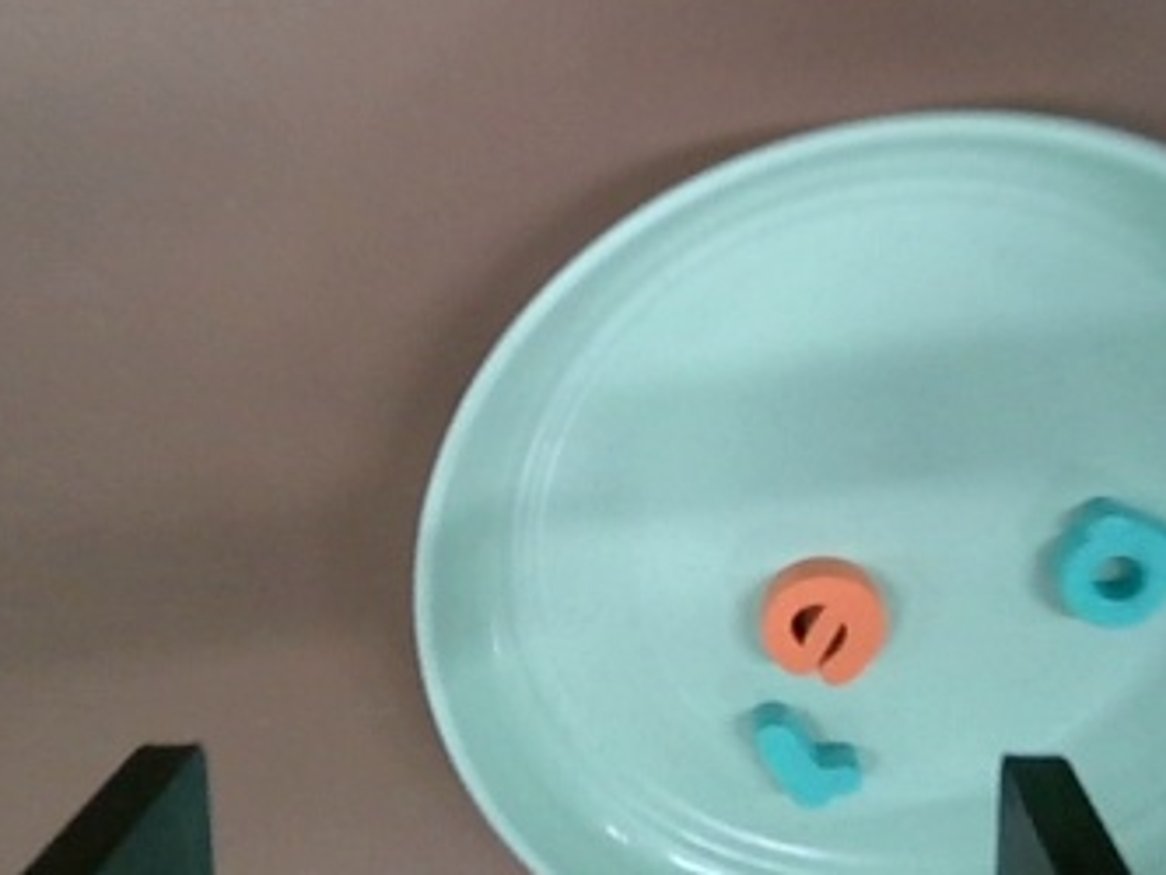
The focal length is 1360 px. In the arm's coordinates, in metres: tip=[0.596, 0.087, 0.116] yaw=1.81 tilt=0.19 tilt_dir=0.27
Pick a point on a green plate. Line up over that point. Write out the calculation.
Green plate: at (628, 397)
Going straight down, the gripper lands at: (641, 426)
Offset right in the image ~ -0.003 m
Offset up in the image ~ 0.006 m
Image right, in the arm's axes = (cos(yaw), sin(yaw)) = (cos(1.81), sin(1.81)) = (-0.237, 0.972)
Image up, in the arm's axes = (-sin(yaw), cos(yaw)) = (-0.972, -0.237)
Move = offset right * image right + offset up * image up = -0.003 * (-0.237, 0.972) + 0.006 * (-0.972, -0.237) = (-0.005, -0.004) m
New position = tip + move = (0.596, 0.087) + (-0.005, -0.004) = (0.591, 0.083) m
Distance to move = sqrt((-0.005)**2 + (-0.004)**2) = 0.006 m
Lined up before moving (within 0.02 m)? 0.006 < 0.02, so yes
